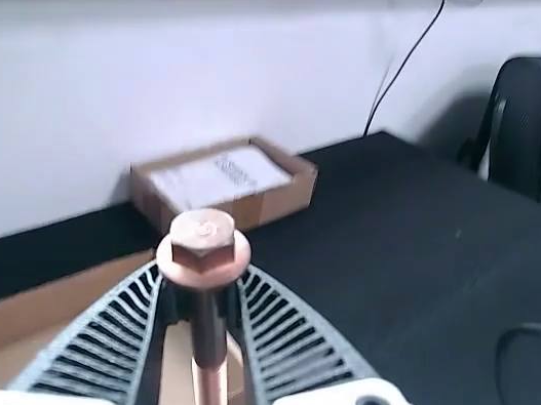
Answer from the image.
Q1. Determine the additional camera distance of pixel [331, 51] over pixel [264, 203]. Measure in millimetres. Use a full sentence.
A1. Relative to the camera, pixel [331, 51] is deeper than pixel [264, 203] by 104 millimeters.

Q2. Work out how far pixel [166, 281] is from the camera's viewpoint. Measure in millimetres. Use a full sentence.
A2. Pixel [166, 281] lies at roughly 116 millimeters from the camera.

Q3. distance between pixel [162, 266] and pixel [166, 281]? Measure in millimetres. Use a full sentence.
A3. Pixel [162, 266] and pixel [166, 281] sit about 4 millimeters from each other.

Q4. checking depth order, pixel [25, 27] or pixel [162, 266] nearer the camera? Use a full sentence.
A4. Between pixel [25, 27] and pixel [162, 266], the one closer to the camera is pixel [162, 266].

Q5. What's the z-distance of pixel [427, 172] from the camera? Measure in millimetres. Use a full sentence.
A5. The depth at pixel [427, 172] is 717 millimeters.

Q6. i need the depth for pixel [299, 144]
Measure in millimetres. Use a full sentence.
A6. The depth at pixel [299, 144] is 678 millimeters.

